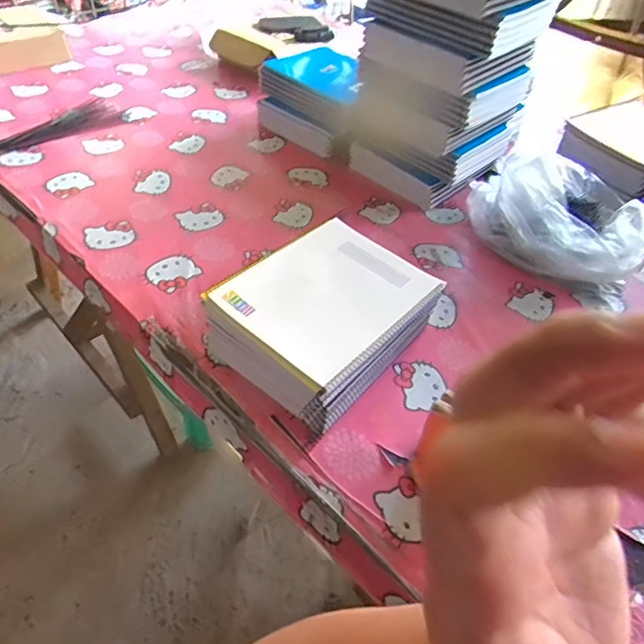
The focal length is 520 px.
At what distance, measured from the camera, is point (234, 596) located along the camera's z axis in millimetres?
1260

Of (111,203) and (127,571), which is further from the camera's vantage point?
(127,571)

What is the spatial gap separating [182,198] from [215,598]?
94.3cm

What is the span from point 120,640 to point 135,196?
3.233ft

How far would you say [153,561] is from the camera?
1302 mm

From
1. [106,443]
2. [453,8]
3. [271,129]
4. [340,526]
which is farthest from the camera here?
[106,443]

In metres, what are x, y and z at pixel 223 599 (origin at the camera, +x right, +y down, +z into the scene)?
(-0.238, 0.670, 1.255)

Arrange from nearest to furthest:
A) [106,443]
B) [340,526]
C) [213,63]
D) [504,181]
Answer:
[340,526], [504,181], [213,63], [106,443]

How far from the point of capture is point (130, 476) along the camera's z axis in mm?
1462

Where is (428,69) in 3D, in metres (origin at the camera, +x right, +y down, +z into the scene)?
(0.172, -0.410, 0.844)

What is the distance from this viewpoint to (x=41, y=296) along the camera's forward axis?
1623mm

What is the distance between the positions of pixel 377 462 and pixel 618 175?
0.764m

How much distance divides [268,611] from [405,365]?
86.0 centimetres

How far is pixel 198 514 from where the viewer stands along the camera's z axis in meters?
1.400

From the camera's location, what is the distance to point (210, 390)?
658mm

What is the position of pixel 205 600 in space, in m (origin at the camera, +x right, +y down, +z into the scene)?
(-0.279, 0.670, 1.248)

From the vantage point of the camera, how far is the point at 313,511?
0.604m

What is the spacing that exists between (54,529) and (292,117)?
3.861 ft

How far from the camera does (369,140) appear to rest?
40.56 inches

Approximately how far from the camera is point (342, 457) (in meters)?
0.611

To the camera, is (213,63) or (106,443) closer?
(213,63)

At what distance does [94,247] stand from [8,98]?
1.901 ft
